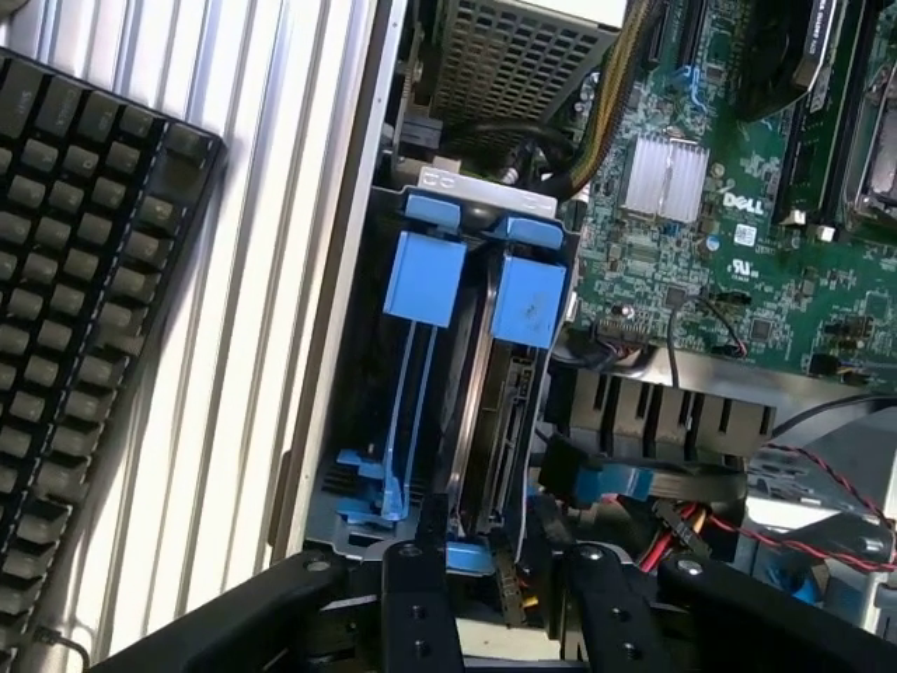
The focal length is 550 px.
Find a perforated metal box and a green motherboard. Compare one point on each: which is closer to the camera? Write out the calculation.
Perforated metal box: at (515, 56), depth: about 19.2 cm
Green motherboard: at (805, 290), depth: about 33.3 cm
Comparison: 19.2 < 33.3
Closer to the camera: perforated metal box
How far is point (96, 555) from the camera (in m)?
0.318
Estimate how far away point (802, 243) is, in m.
0.333
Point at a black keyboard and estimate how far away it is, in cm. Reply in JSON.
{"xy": [107, 181], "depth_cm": 27.4}
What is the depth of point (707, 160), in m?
0.311
